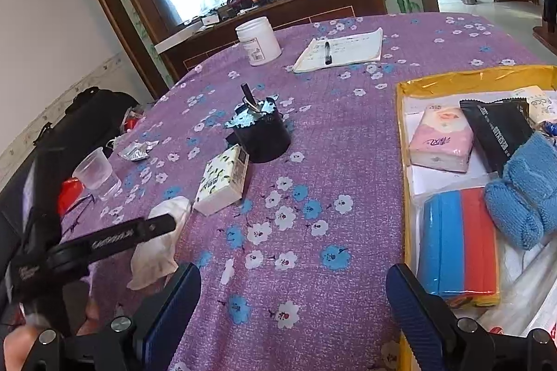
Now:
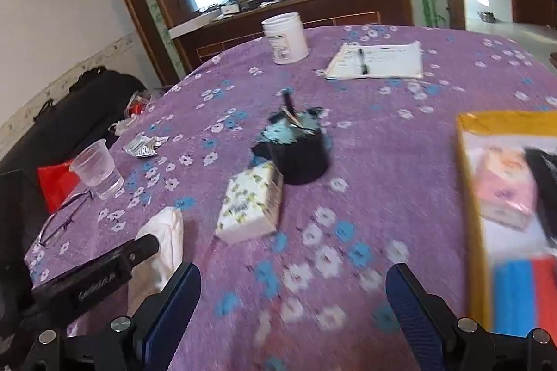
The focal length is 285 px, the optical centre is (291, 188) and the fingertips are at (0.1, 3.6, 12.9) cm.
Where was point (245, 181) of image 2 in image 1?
[217, 162]
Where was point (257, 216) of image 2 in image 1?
[224, 186]
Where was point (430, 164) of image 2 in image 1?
[378, 130]
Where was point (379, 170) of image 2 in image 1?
[333, 142]
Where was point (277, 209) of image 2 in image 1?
[243, 181]
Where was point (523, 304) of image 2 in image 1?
[449, 230]
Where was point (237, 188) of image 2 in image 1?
[211, 168]
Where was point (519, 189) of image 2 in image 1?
[454, 136]
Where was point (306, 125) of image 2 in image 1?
[264, 109]
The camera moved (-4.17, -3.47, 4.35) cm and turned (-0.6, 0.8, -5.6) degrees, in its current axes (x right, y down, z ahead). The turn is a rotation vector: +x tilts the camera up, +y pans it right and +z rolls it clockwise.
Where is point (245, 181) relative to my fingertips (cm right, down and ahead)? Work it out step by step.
Match in image 1: (217, 162)
Lens distortion: too large to triangulate
Depth by eye ≈ 27.2 cm
Right of the camera = (x - centre x) * depth / focal length = (245 - 291) * 27.2 / 285 = -4.4 cm
Down from the camera = (y - centre y) * depth / focal length = (181 - 188) * 27.2 / 285 = -0.7 cm
Offset = (right, down, depth) - fingertips = (-4.4, -0.7, 27.2) - (0.1, 3.6, 12.9) = (-4.5, -4.3, 14.3) cm
Is that point where the fingertips would close? no
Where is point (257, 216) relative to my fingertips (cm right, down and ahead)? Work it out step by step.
Match in image 1: (224, 186)
Lens distortion: small
With the camera's turn undone = (224, 186) rotated by (0.6, -0.8, 5.6) degrees = (220, 176)
Parallax in y = 176 - 216 = -40 px
Pixels from centre = 176 - 188 = -12 px
Depth = (focal length * move down - pixels from centre * move ahead) / parallax = (285 * (-3.47) - (-12) * 4.35) / (-40) = (-988.95 - (-52.2)) / (-40) = -936.75 / (-40) = 23.4 cm
Right of the camera = (x - centre x) * depth / focal length = (257 - 291) * 23.4 / 285 = -2.8 cm
Down from the camera = (y - centre y) * depth / focal length = (216 - 188) * 23.4 / 285 = 2.3 cm
Offset = (right, down, depth) - fingertips = (-2.8, 2.3, 23.4) - (0.1, 3.6, 12.9) = (-2.9, -1.3, 10.5) cm
Is that point where the fingertips would close? no
